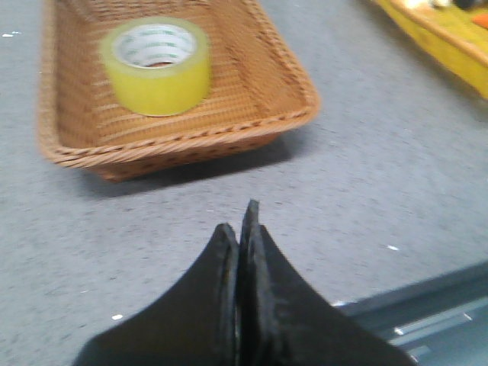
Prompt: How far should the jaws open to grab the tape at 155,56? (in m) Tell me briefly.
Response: The tape at 155,56 is roughly 0.10 m across.

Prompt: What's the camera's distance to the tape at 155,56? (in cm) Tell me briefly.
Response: The distance between the lens and the tape at 155,56 is 44 cm.

